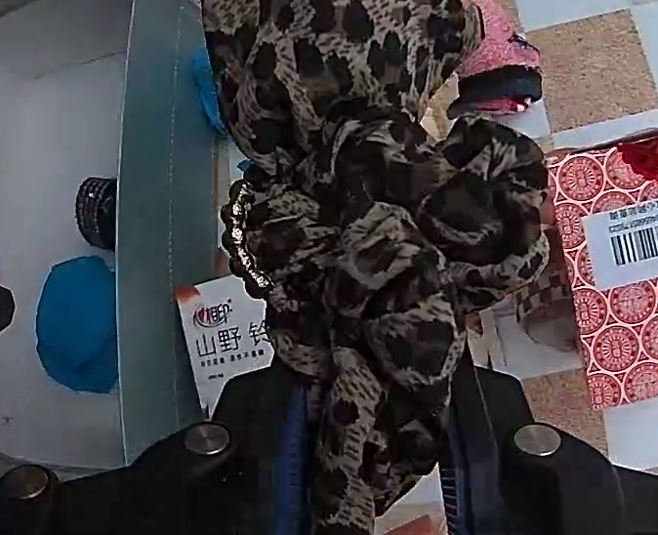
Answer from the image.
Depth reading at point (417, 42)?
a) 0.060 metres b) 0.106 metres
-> b)
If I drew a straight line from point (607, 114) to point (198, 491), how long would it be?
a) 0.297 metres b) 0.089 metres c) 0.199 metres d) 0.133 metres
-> a)
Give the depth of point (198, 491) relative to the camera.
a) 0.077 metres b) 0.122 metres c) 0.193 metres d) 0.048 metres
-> a)
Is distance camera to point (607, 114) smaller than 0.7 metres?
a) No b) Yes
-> b)
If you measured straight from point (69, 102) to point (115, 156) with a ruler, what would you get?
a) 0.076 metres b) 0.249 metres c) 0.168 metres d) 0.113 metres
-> a)
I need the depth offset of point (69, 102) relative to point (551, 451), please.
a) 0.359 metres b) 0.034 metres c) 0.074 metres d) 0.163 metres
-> a)
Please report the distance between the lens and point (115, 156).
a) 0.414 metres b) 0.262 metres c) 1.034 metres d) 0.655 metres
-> a)
